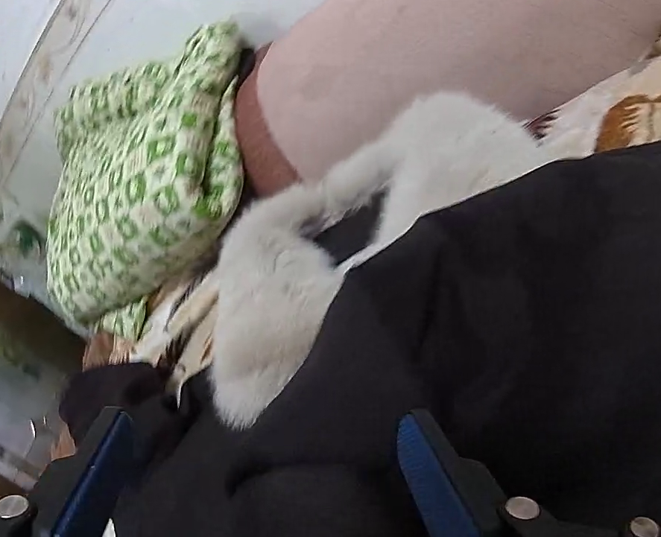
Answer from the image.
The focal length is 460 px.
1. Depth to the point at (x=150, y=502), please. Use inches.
It's 13.6 inches away.
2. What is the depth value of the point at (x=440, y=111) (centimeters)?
It's roughly 34.4 centimeters from the lens.
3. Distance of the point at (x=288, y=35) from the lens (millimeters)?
Depth: 616 millimeters.
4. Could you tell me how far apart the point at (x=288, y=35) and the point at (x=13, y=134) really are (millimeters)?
I'd say 813 millimeters.
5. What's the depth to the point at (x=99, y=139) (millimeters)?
763 millimeters or so.
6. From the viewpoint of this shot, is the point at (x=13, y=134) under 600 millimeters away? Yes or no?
No.
